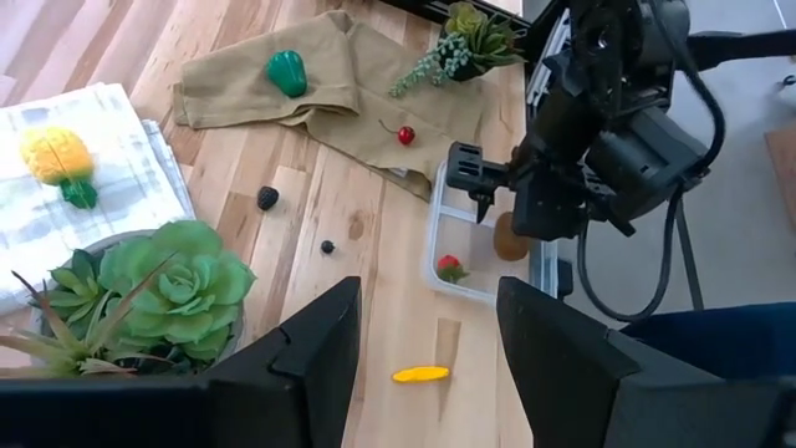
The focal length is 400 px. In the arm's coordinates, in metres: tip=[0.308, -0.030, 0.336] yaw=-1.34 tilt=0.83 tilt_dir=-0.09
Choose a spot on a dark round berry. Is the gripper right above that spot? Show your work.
Dark round berry: pixel (269, 194)
Where the gripper would land: (299, 380)
Offset right in the picture ≈ -0.056 m
Offset up in the picture ≈ 0.195 m
Picture right, in the arm's axes = (cos(yaw), sin(yaw)) = (cos(-1.34), sin(-1.34)) = (0.229, -0.973)
Picture up, in the arm's axes = (-sin(yaw), cos(yaw)) = (0.973, 0.229)
Move = offset right · picture right + offset up · picture up = -0.056 · (0.229, -0.973) + 0.195 · (0.973, 0.229) = (0.177, 0.099) m
New position = tip + move = (0.308, -0.030) + (0.177, 0.099) = (0.485, 0.069) m
Distance to move = √(0.177² + 0.099²) = 0.203 m
Lined up (within 0.02 m)? 0.203 ≥ 0.02, so no
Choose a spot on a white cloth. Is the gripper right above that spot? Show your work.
White cloth: pixel (47, 229)
Where the gripper would land: (299, 380)
Offset right in the picture ≈ -0.244 m
Offset up in the picture ≈ 0.123 m
Picture right, in the arm's axes = (cos(yaw), sin(yaw)) = (cos(-1.34), sin(-1.34)) = (0.229, -0.973)
Picture up, in the arm's axes = (-sin(yaw), cos(yaw)) = (0.973, 0.229)
Move = offset right · picture right + offset up · picture up = -0.244 · (0.229, -0.973) + 0.123 · (0.973, 0.229) = (0.064, 0.266) m
New position = tip + move = (0.308, -0.030) + (0.064, 0.266) = (0.372, 0.236) m
Distance to move = √(0.064² + 0.266²) = 0.274 m
Lined up (within 0.02 m)? 0.274 ≥ 0.02, so no
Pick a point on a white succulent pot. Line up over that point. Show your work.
White succulent pot: pixel (103, 244)
Where the gripper would land: (299, 380)
Offset right in the picture ≈ -0.161 m
Offset up in the picture ≈ 0.080 m
Picture right, in the arm's axes = (cos(yaw), sin(yaw)) = (cos(-1.34), sin(-1.34)) = (0.229, -0.973)
Picture up, in the arm's axes = (-sin(yaw), cos(yaw)) = (0.973, 0.229)
Move = offset right · picture right + offset up · picture up = -0.161 · (0.229, -0.973) + 0.080 · (0.973, 0.229) = (0.041, 0.175) m
New position = tip + move = (0.308, -0.030) + (0.041, 0.175) = (0.349, 0.145) m
Distance to move = √(0.041² + 0.175²) = 0.180 m
Already lined up (within 0.02 m)? 0.180 ≥ 0.02, so no
